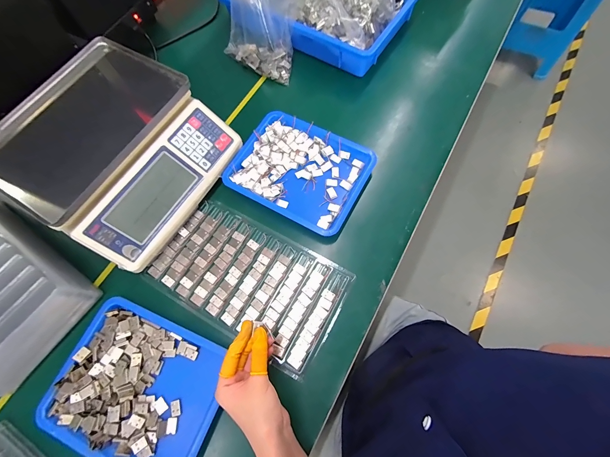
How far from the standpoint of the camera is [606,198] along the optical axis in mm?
1292

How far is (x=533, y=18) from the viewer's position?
1.477 meters

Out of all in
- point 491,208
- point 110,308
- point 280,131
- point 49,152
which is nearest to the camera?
point 110,308

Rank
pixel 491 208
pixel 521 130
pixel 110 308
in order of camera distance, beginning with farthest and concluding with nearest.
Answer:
pixel 521 130, pixel 491 208, pixel 110 308

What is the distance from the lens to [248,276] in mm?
419

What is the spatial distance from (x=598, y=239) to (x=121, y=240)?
1.832 metres

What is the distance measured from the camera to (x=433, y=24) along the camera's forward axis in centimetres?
62.4

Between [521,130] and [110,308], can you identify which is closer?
[110,308]

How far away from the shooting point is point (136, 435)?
352 mm

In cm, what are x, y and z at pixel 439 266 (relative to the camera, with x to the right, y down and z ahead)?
(56.2, 16.0, 115.2)

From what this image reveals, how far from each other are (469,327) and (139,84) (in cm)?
134.0

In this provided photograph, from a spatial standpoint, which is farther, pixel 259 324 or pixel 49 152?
pixel 49 152

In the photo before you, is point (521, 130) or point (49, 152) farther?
point (521, 130)

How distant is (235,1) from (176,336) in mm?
594

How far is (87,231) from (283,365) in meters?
0.326

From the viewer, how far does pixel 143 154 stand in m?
0.413

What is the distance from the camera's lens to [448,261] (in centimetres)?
115.4

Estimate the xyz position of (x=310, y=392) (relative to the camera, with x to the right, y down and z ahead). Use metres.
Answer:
(0.007, 0.217, 0.364)

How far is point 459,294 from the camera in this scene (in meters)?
1.117

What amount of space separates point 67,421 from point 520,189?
166.1 cm

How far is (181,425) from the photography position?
35.9 cm

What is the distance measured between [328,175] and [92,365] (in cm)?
44.3

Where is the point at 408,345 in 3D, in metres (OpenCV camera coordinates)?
(0.171, 0.194, 0.455)
